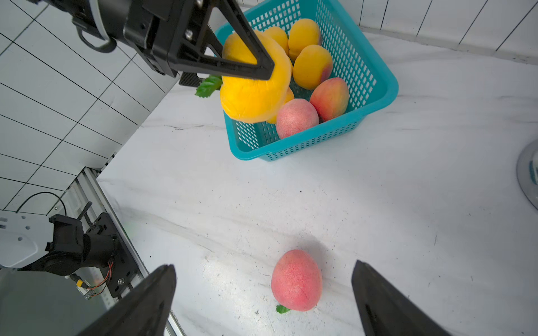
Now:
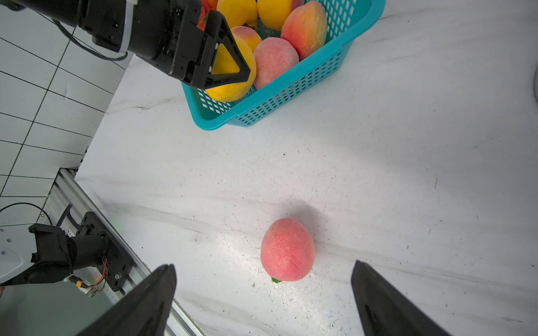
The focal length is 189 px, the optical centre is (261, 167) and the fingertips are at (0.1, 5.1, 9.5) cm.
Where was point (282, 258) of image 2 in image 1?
[294, 286]
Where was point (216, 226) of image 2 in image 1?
[227, 247]
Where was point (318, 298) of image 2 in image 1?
[319, 335]
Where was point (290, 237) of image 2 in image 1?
[303, 267]
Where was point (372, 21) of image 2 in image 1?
[387, 103]
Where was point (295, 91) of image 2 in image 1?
[316, 140]
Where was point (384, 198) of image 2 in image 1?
[388, 246]
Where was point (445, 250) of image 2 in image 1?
[443, 305]
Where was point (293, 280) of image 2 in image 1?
[301, 310]
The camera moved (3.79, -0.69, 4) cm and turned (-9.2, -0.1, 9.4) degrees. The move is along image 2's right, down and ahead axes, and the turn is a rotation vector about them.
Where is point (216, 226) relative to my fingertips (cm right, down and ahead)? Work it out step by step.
Match in image 1: (227, 247)
Lens distortion: small
Corrected for the turn = (227, 247) rotated by (9.2, 0.1, -9.4) degrees = (240, 217)
Parallax in x = 240 - 216 = 24 px
Pixels from centre = 240 - 261 = -21 px
Depth = (focal length * move right - pixels from centre * move ahead) / parallax = (189 * 3.79 - (-21) * 4) / 24 = (716.31 - (-84)) / 24 = 800.31 / 24 = 33.3 cm
Right of the camera ≈ -8.1 cm
Down from the camera ≈ 9.7 cm
Offset = (right, down, depth) - fingertips = (-8.1, 9.7, 33.3) - (0.1, 5.1, 9.5) = (-8.2, 4.6, 23.8) cm
Between the fingers? no
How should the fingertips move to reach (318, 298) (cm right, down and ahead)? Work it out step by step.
Match in image 1: (319, 335)
Lens distortion: small
Corrected for the turn = (319, 335) rotated by (9.2, 0.1, -9.4) degrees = (334, 277)
Parallax in y = 277 - 298 = -21 px
Pixels from centre = 277 - 167 = 110 px
Depth = (focal length * move down - pixels from centre * move ahead) / parallax = (189 * (-0.69) - 110 * 4) / (-21) = (-130.41 - 440) / (-21) = -570.41 / (-21) = 27.2 cm
Right of the camera ≈ 8.1 cm
Down from the camera ≈ 17.6 cm
Offset = (right, down, depth) - fingertips = (8.1, 17.6, 27.2) - (0.1, 5.1, 9.5) = (8.0, 12.5, 17.7) cm
Between the fingers? no
